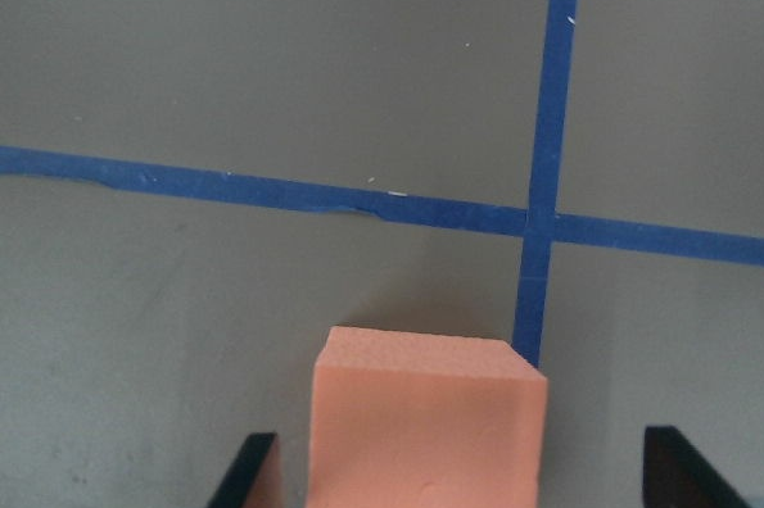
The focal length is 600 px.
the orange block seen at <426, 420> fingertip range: 0.9 in.
